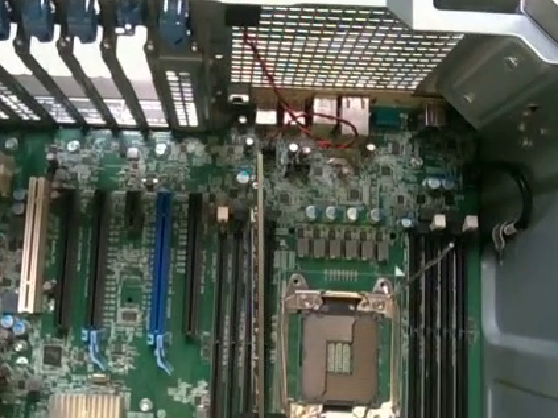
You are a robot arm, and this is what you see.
What is the direct line distance between the spot at pixel 169,282 and the spot at pixel 81,354, in centimeters? About 7.2 cm
Tell me if the spot at pixel 507,45 is nearer to the camera than 33 cm. Yep
Depth to the spot at pixel 458,174, please. (Unit: centimeters) About 36.1 cm
